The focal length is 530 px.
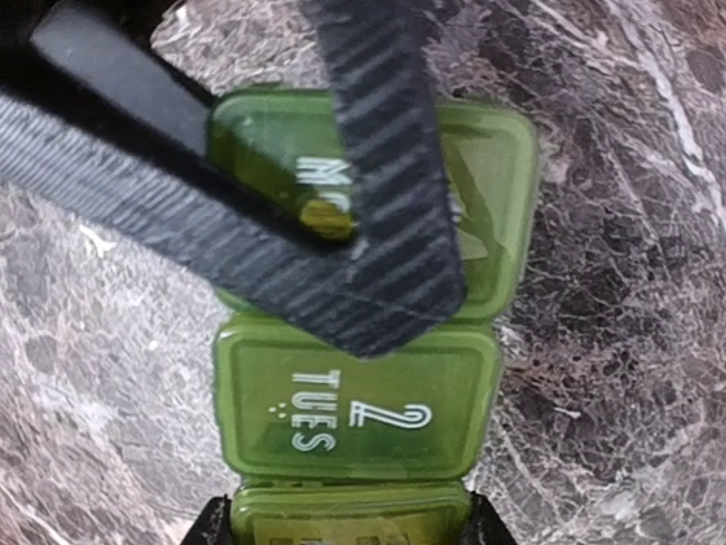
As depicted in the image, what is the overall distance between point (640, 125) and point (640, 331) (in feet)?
0.207

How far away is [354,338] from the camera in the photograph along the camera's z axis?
0.203 feet

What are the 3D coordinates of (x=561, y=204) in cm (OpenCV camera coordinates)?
(5.9, -2.0, 14.9)

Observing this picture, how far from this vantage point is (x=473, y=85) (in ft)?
0.499

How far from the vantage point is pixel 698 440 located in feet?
0.471

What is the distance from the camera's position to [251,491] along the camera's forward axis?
0.076m

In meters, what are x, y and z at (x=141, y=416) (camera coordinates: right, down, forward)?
(-0.077, 0.050, 0.169)

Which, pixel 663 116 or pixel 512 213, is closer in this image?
pixel 512 213

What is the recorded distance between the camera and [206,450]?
0.543 feet

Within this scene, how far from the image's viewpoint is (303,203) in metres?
0.062

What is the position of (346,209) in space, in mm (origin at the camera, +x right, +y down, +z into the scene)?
(-2, -7, 62)

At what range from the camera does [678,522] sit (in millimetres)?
144

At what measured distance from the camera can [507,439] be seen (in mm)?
152

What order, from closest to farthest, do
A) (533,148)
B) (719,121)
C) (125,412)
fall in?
(533,148), (719,121), (125,412)

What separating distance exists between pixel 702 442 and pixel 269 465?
14.5 cm

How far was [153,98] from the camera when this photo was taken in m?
0.075

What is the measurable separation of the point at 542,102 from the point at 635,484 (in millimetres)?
124

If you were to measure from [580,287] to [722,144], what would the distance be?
0.069 meters

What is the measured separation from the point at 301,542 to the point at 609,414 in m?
0.111

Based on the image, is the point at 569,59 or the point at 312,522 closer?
the point at 312,522

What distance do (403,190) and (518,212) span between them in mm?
19

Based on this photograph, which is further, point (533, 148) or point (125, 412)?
point (125, 412)

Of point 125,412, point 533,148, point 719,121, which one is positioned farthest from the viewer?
point 125,412
